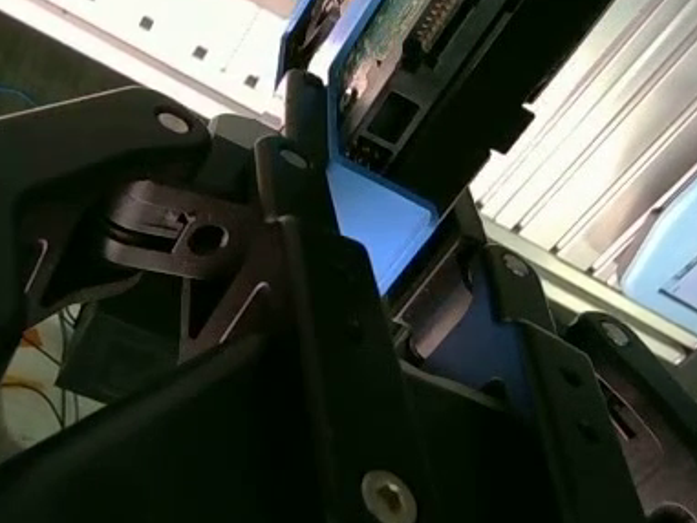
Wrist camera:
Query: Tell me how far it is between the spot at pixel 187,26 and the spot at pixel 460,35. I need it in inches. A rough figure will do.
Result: 15 in
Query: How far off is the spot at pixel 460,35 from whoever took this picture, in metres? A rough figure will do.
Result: Maybe 0.12 m.
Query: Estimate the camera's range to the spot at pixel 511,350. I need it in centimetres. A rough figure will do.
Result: Its depth is about 11 cm.
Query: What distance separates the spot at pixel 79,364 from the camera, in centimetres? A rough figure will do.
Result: It's about 126 cm away.
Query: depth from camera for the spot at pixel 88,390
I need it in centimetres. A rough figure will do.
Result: That's 129 cm.
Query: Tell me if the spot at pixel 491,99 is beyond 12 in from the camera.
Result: No.
